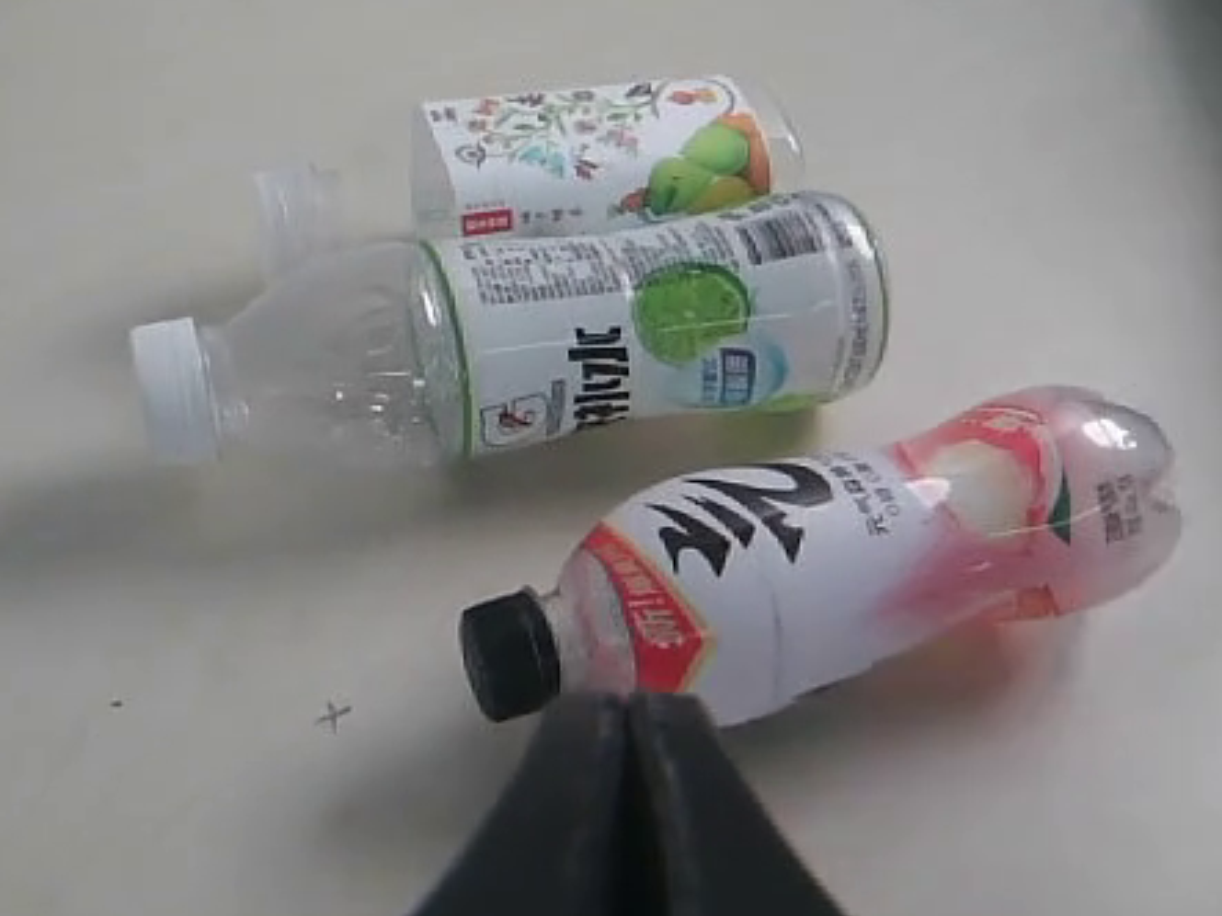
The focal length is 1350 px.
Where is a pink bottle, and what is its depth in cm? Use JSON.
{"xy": [743, 589], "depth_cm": 33.6}
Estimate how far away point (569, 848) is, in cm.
8.9
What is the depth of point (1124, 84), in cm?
62.2
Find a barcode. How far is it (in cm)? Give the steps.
Location: (779, 233)
Edges: (743, 243), (816, 229)
Size in pixels = √((816 - 743)² + (243 - 229)²) = 74 px
Real size ≈ 2.3 cm
Distance from the camera = focal length · real size / size in pixels = 1350 · 2.3 / 74 = 42.0 cm
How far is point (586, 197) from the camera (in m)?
0.43
